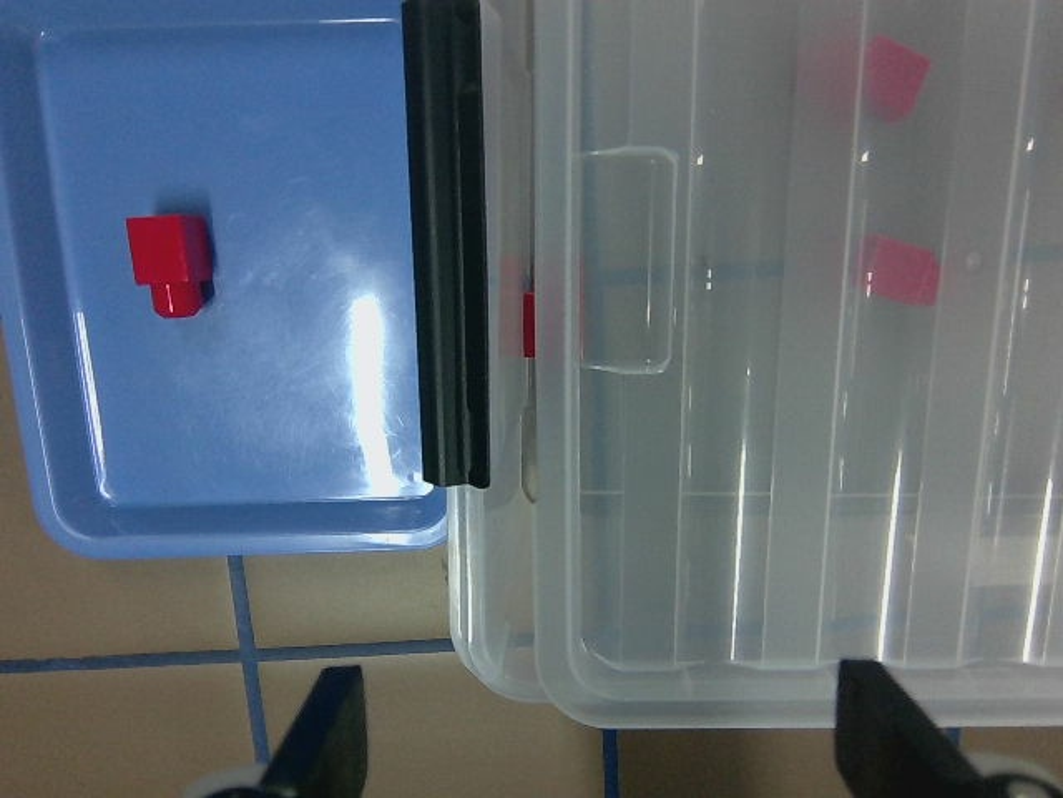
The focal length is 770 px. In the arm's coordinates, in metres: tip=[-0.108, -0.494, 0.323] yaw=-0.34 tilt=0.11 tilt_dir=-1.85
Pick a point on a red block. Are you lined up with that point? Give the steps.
Red block: at (168, 245)
Going straight down, the gripper lands at: (552, 382)
Gap right in the image ≈ -0.216 m
Gap up in the image ≈ 0.087 m
Image right, in the arm's axes = (cos(yaw), sin(yaw)) = (cos(-0.34), sin(-0.34)) = (0.943, -0.333)
Image up, in the arm's axes = (-sin(yaw), cos(yaw)) = (0.333, 0.943)
Move = gap right * image right + gap up * image up = -0.216 * (0.943, -0.333) + 0.087 * (0.333, 0.943) = (-0.175, 0.154) m
Target = tip + move = (-0.108, -0.494) + (-0.175, 0.154) = (-0.283, -0.340) m
Length of the move = sqrt((-0.175)^2 + 0.154^2) = 0.233 m
Lined up (within 0.02 m)? 0.233 >= 0.02, so no
